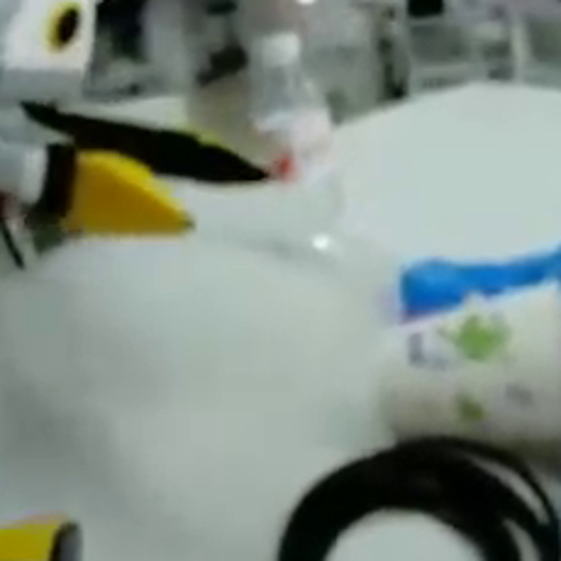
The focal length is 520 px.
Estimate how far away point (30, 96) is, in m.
0.20
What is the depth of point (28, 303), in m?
0.44
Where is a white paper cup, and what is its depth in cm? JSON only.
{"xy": [486, 369], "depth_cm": 19.9}
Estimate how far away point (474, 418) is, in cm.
20.2
